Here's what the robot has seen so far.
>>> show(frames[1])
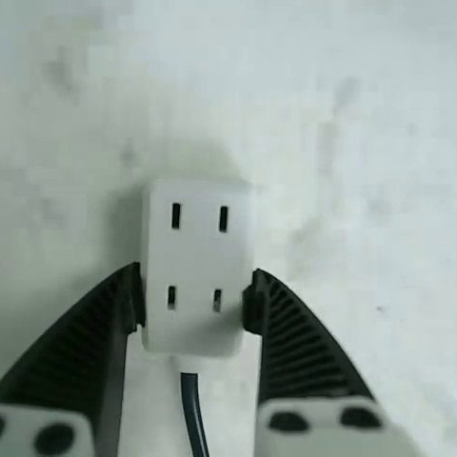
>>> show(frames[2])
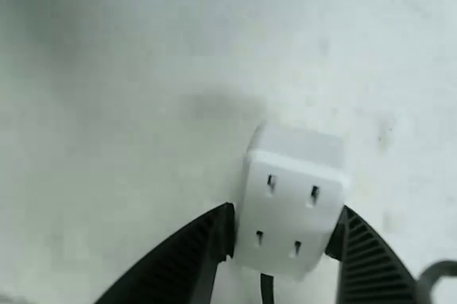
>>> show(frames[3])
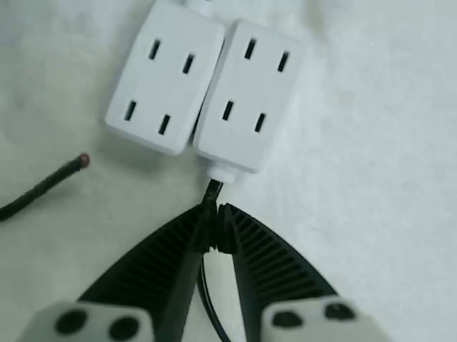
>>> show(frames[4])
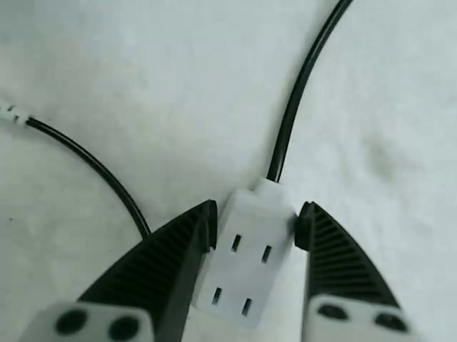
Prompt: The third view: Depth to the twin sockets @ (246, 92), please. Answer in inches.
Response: 4.4

